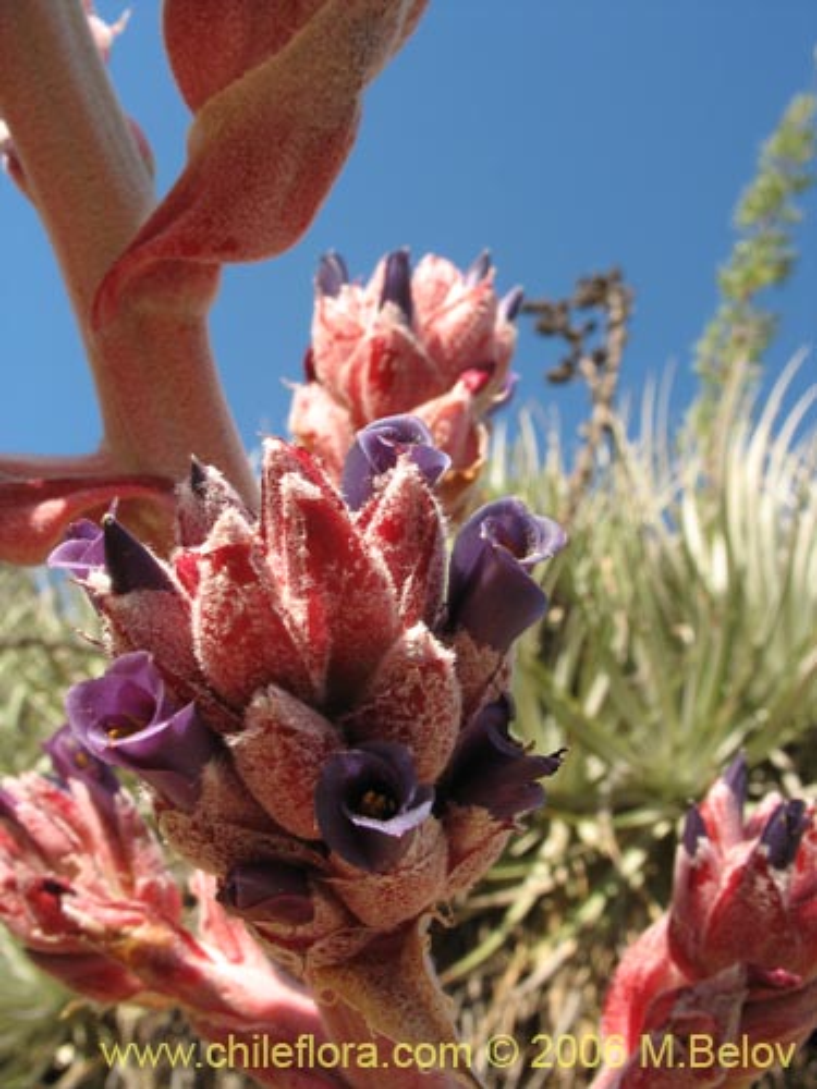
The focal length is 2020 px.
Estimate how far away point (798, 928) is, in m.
0.41
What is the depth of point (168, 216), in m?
0.36
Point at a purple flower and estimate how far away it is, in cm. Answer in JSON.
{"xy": [142, 728], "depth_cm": 32.0}
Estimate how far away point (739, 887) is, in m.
0.41
